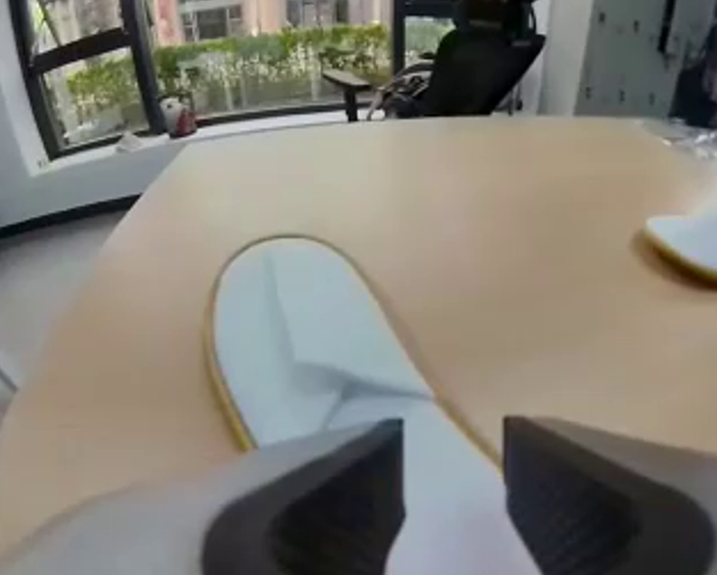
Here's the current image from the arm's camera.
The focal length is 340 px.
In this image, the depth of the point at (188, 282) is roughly 26.2 centimetres.
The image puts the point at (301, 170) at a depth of 41.4 centimetres.
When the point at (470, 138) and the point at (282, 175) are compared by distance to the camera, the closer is the point at (282, 175).
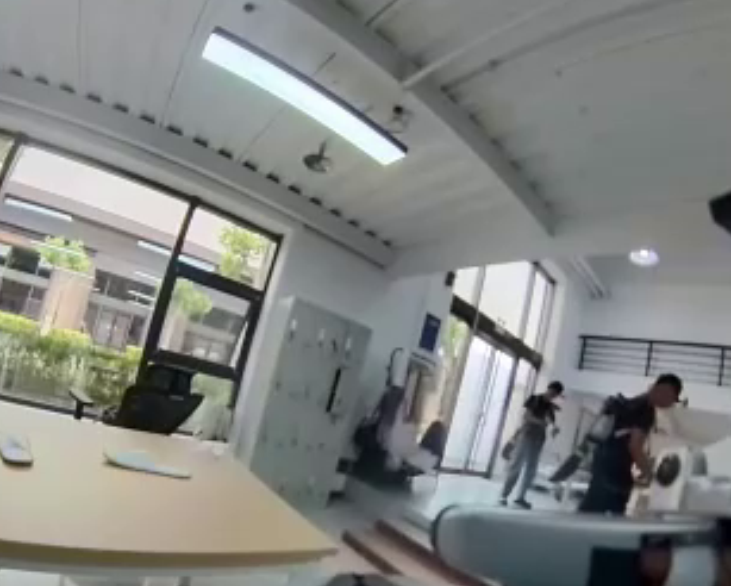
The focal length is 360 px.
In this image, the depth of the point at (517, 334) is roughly 547.8 centimetres.
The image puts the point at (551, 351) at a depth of 515.2 centimetres.
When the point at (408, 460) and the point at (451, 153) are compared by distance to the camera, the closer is the point at (451, 153).
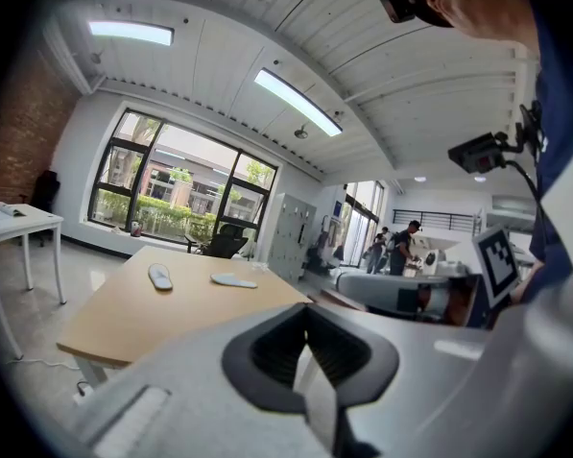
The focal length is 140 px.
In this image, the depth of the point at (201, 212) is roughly 266.1 centimetres.
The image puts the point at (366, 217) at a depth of 459.6 centimetres.
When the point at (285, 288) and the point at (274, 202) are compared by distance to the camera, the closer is the point at (285, 288).
